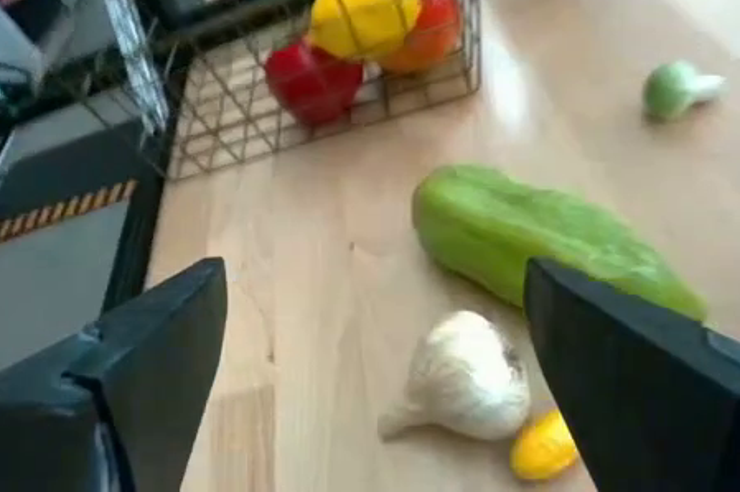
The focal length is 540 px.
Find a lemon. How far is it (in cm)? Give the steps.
Location: (366, 5)
Edges: (312, 12), (419, 12)
Apparent span = 419 − 312 = 107 px
Actual span ≈ 6.7 cm
Depth = focal length × actual span ÷ apparent span = 540 × 6.7 ÷ 107 = 33.8 cm
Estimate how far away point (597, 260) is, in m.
0.21
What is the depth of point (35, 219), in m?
0.47
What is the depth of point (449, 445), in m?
0.23
